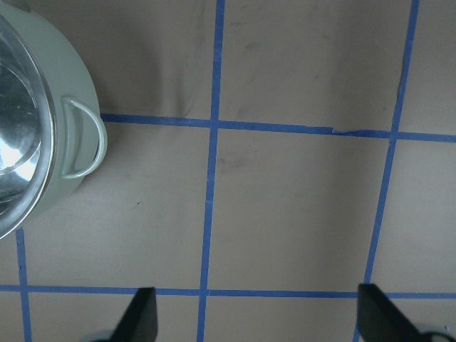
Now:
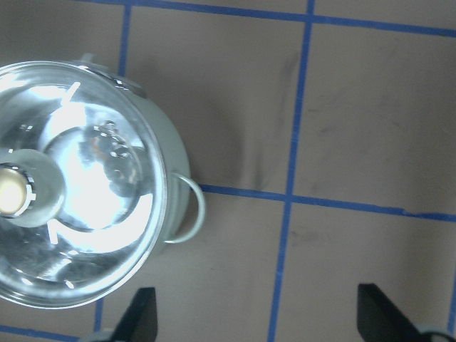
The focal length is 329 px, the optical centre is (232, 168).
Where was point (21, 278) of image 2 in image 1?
out of view
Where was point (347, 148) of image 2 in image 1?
[274, 66]
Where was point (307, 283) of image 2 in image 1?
[239, 209]
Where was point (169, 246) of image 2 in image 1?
[89, 184]
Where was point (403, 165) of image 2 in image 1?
[332, 82]
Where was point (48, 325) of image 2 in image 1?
out of view
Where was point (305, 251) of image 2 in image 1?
[235, 178]
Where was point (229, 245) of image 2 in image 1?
[155, 178]
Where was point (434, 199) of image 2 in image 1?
[362, 116]
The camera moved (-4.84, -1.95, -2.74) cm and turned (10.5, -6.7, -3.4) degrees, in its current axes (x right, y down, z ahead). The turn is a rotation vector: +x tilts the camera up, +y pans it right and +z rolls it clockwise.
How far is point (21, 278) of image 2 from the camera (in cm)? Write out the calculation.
Match in image 1: out of view, so can't triangulate
Depth by eye: about 34.0 cm
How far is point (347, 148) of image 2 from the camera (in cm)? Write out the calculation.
Match in image 1: (274, 66)
Lens distortion: small
Without the rotation = (274, 66) rotated by (-10.5, 6.7, 3.4) degrees = (316, 131)
Disparity in x = 316 - 347 = -31 px
Pixels from centre = 316 - 232 = 84 px
Depth = (focal length * move right - pixels from centre * move ahead) / disparity = (329 * (-4.84) - 84 * (-2.74)) / (-31) = (-1592.36 - (-230.16)) / (-31) = -1362.2 / (-31) = 43.9 cm
